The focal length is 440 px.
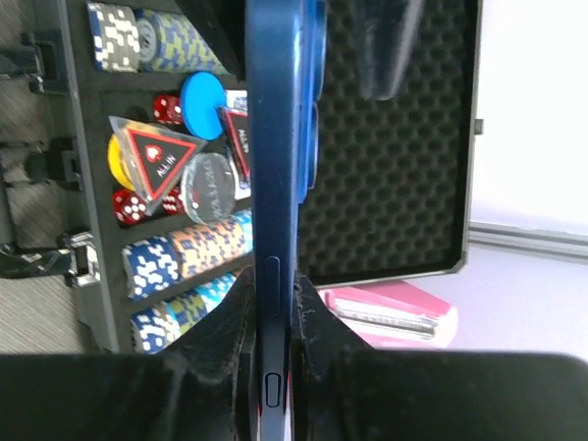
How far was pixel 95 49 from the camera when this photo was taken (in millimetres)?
259

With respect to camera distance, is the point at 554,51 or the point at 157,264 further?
the point at 554,51

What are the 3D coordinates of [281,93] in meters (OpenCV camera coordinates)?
(-0.002, -0.019, 0.065)

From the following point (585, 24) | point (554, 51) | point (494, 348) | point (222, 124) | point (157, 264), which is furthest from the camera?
point (494, 348)

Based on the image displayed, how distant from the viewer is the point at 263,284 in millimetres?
91

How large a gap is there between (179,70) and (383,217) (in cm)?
28.2

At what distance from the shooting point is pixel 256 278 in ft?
0.295

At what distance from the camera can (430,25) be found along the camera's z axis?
45.5 centimetres

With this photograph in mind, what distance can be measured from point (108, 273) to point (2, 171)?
8.9cm

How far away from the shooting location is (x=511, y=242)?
0.689 m

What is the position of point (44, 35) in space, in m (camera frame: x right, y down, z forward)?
(-0.143, -0.106, 0.247)

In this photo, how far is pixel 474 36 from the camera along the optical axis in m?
0.457

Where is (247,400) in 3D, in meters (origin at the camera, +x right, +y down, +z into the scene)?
(-0.009, 0.036, 0.088)

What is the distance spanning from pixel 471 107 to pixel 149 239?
361 millimetres

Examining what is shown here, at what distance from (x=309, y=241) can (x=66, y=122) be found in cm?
28.4

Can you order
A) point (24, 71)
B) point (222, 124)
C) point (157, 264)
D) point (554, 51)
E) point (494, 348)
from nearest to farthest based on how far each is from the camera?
point (24, 71), point (157, 264), point (222, 124), point (554, 51), point (494, 348)

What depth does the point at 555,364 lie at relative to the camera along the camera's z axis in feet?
0.112

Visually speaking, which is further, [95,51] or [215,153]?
[215,153]

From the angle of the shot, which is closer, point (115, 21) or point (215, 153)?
point (115, 21)

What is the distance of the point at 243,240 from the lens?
1.237 feet

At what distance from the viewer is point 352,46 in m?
0.449

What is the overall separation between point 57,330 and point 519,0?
531 millimetres

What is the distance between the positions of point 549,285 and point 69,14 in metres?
0.659
